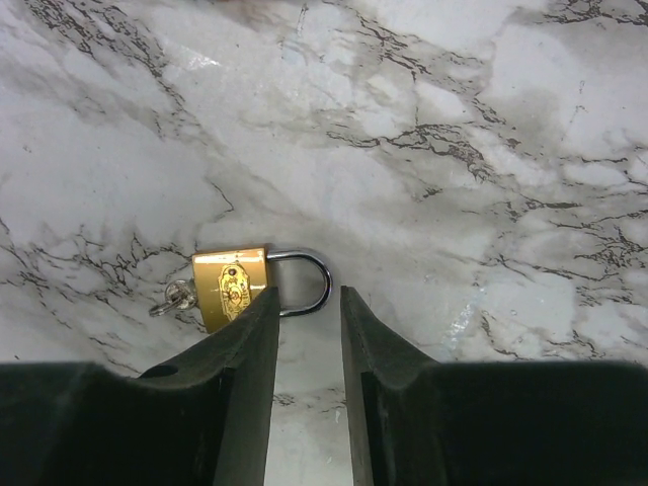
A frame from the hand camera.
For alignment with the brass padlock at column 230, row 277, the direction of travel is left.
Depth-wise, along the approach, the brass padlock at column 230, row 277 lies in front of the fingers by 1.4cm.
